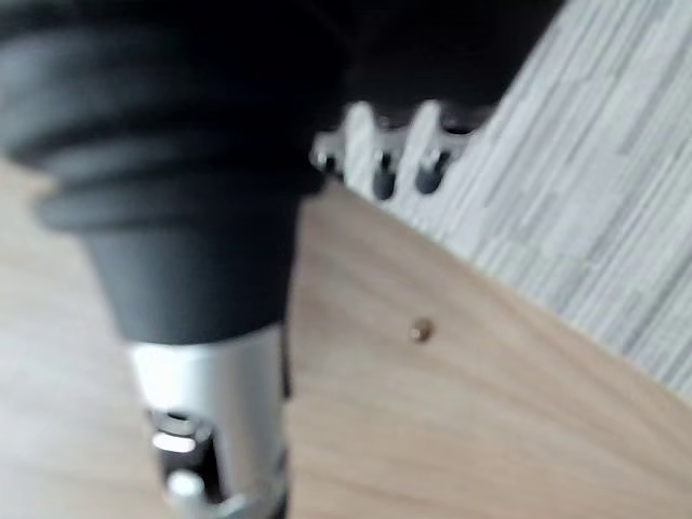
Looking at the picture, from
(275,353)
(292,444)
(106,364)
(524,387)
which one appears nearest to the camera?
(275,353)

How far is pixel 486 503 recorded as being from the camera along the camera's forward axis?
153 millimetres

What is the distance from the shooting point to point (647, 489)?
0.20 m

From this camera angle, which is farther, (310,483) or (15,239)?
(310,483)

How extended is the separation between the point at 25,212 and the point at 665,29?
1.16 m

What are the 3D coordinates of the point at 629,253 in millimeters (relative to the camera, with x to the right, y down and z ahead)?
(548, -29, 614)

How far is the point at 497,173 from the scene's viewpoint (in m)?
1.00

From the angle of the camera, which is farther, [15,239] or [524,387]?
[524,387]

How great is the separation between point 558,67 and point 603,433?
45.82 inches

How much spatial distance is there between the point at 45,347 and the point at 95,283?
0.02m

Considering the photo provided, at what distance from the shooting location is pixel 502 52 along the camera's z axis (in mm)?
69

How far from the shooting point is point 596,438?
0.17 meters

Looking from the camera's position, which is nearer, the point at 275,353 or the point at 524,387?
the point at 275,353

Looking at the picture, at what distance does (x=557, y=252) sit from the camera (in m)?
0.74

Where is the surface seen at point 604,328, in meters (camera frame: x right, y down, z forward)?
(0.492, 0.110, 0.603)

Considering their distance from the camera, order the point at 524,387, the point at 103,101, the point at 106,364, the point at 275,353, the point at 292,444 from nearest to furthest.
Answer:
the point at 103,101 < the point at 275,353 < the point at 106,364 < the point at 292,444 < the point at 524,387

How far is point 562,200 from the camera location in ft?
2.55

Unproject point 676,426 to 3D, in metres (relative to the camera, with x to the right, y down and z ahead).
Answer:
(0.214, 0.100, 0.201)

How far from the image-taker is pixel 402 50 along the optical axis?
6.4 centimetres

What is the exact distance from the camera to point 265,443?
0.06m

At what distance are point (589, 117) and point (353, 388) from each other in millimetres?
1010

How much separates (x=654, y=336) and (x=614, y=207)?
0.28m

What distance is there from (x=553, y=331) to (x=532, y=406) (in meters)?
0.04
